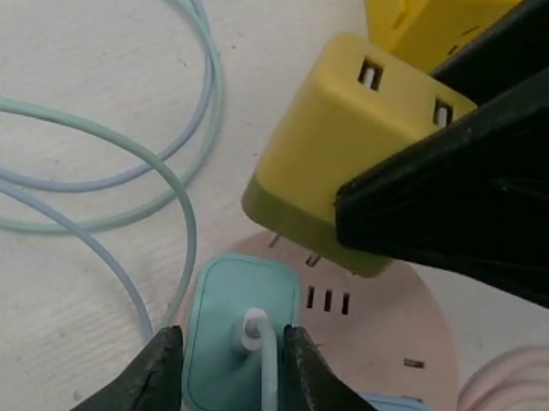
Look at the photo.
Prompt: Going to the teal plug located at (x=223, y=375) after the round pink socket, would the gripper head right or left?
a: left b: right
Response: a: left

Prompt: If the two objects switched spots, which would shift right in the camera's view, the round pink socket or the teal plug?
a: the teal plug b: the round pink socket
Response: a: the teal plug

